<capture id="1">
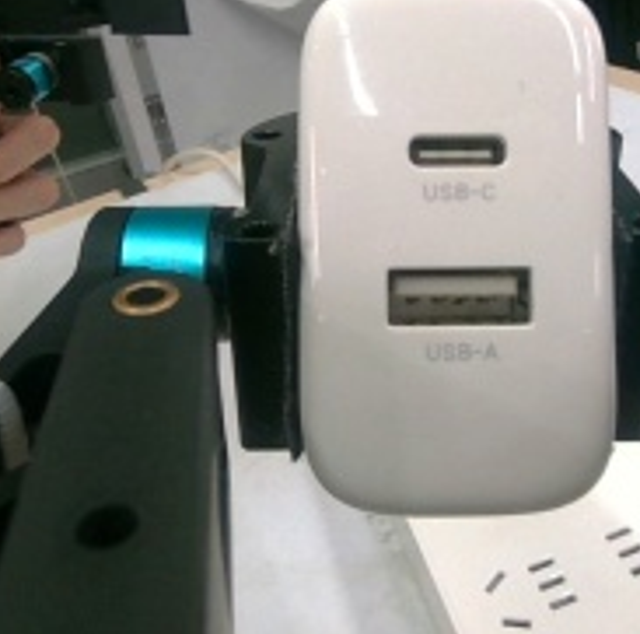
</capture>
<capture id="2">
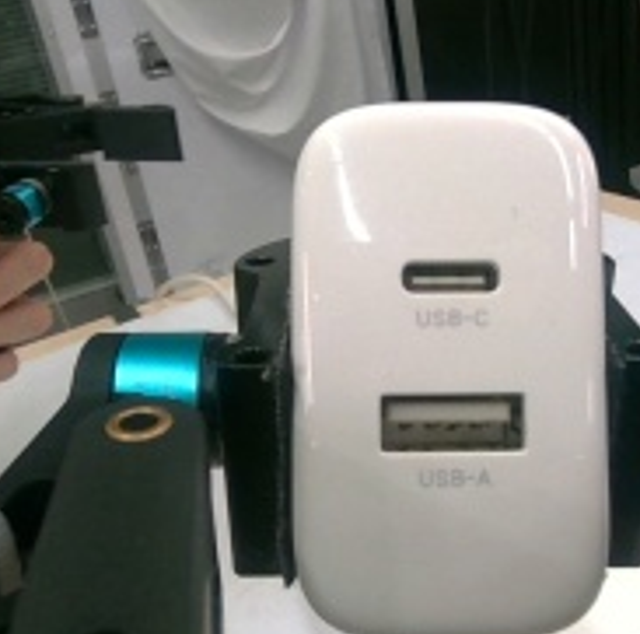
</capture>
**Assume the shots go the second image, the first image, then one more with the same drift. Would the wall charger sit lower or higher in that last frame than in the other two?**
Higher

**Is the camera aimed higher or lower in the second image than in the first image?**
Higher

